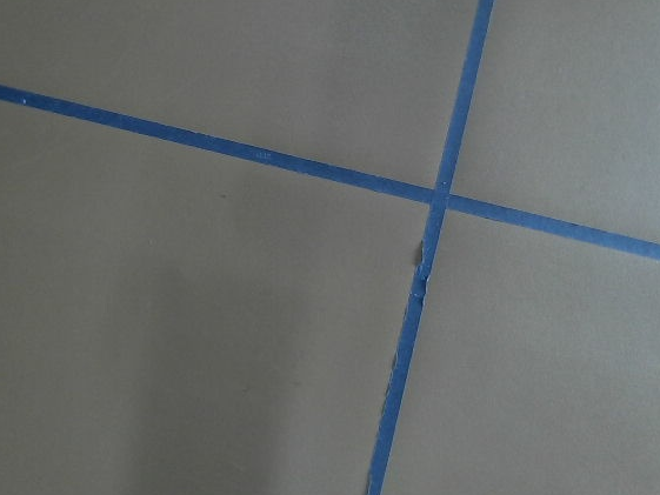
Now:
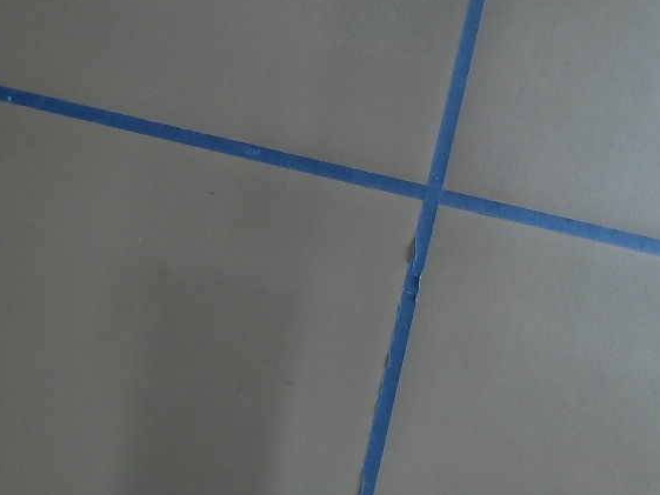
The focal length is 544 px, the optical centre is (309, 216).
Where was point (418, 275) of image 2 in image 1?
[425, 278]
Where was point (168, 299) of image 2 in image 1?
[179, 300]
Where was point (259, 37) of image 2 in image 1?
[270, 42]
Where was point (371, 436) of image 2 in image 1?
[378, 437]
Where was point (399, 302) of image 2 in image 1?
[406, 305]
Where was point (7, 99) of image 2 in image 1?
[22, 102]
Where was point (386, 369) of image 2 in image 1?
[393, 371]
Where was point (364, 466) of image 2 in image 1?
[370, 466]
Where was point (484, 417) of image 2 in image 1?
[489, 419]
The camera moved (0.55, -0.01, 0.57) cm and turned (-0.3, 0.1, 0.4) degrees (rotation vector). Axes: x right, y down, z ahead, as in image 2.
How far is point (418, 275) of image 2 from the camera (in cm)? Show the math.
Match in image 1: (425, 278)
Lens distortion: small
Corrected for the turn = (425, 278) rotated by (0.3, -0.1, -0.4) degrees = (424, 274)
Disparity in x = 424 − 418 = 6 px, too small to triangulate
Depth by eye ≈ 35.2 cm
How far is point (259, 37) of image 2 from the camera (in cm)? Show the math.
Match in image 1: (270, 42)
Lens distortion: small
Corrected for the turn = (270, 42) rotated by (0.3, -0.1, -0.4) degrees = (268, 39)
Disparity in x = 268 − 259 = 9 px, too small to triangulate
Depth by eye ≈ 36.6 cm
